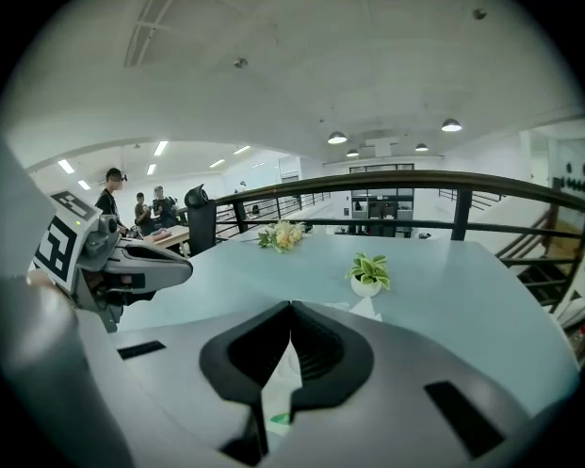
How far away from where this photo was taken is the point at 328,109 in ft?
10.68

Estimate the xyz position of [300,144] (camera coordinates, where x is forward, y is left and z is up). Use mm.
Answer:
(4288, -247, 2991)

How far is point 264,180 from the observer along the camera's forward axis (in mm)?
5331

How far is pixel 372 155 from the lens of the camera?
506.5cm

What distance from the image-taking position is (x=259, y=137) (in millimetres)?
3017

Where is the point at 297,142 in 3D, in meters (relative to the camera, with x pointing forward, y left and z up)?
(4.144, -0.148, 2.963)

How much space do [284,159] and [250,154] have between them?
141.0 cm

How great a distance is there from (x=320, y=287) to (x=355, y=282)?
0.08 m

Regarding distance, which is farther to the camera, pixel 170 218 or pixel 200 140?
pixel 170 218

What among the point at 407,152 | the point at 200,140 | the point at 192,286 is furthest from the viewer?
the point at 407,152

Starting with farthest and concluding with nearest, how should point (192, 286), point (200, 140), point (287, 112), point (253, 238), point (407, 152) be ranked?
point (407, 152), point (287, 112), point (200, 140), point (253, 238), point (192, 286)

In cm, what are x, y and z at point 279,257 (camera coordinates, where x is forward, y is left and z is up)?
(49.0, 4.6, -8.2)

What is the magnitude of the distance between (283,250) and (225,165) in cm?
655.4

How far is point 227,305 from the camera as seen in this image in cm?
28.7

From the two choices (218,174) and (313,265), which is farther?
(218,174)

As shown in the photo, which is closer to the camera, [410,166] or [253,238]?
[253,238]

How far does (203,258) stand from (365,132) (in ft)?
21.11

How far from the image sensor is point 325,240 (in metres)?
0.58

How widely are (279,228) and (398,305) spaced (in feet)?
1.51

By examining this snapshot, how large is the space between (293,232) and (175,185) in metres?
6.42

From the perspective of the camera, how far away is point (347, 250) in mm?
467

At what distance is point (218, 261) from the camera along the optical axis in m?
0.52

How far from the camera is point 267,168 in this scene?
5.23 m
